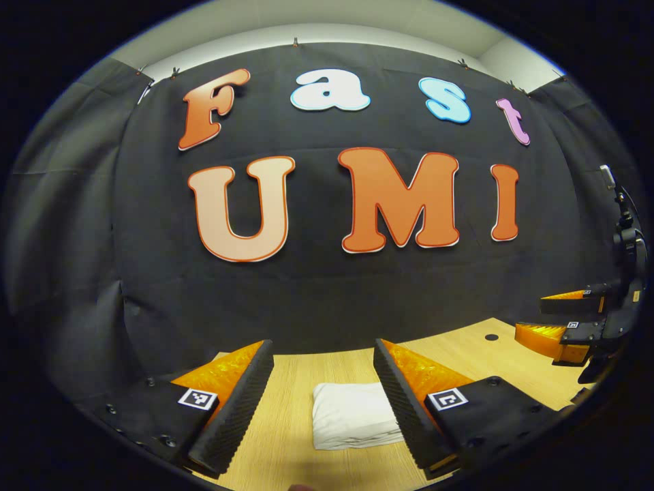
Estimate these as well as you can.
Checking: how far is point 456,151 from my camera right now? Answer: 483 mm
Estimate the distance between the camera and point 345,316. Answer: 548 mm
What's the z-distance of point 430,287 from the camera? Answer: 552 mm
Compute the norm of the vector from point 345,316 to point 263,222. Answer: 343 mm
